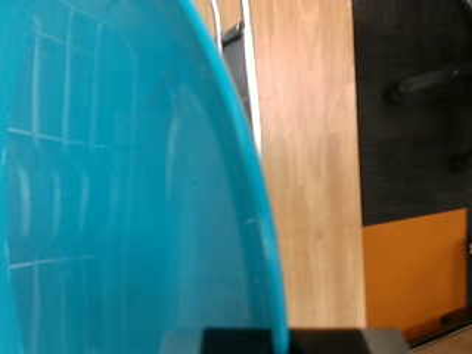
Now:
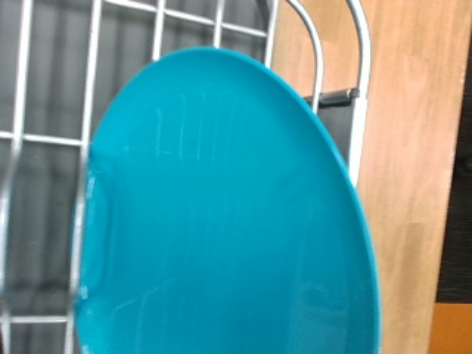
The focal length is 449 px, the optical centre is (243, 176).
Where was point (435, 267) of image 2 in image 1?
[355, 166]
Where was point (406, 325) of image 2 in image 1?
[340, 217]
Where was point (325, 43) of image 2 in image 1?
out of view
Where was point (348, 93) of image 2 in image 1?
[238, 27]
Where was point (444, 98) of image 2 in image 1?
[337, 23]
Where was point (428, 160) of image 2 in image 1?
[333, 78]
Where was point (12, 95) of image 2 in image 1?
out of view
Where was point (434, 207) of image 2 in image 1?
[345, 117]
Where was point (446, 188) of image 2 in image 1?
[352, 99]
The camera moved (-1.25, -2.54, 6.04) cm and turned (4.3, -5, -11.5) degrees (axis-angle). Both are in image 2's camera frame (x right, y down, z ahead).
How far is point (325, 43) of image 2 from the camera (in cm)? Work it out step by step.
Match in image 1: out of view, so can't triangulate
Estimated depth ≈ 32.2 cm
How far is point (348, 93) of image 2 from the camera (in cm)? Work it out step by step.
Match in image 1: (238, 27)
Lens distortion: small
Without the rotation = (238, 27) rotated by (-4.3, 5, 11.5) degrees = (303, 68)
Shift in x = 303 - 348 = -45 px
Pixels from centre = 303 - 243 = 60 px
Depth = (focal length × move right - pixels from centre × move ahead) / shift = (449 × (-1.25) - 60 × 6.04) / (-45) = (-561.25 - 362.4) / (-45) = -923.65 / (-45) = 20.5 cm
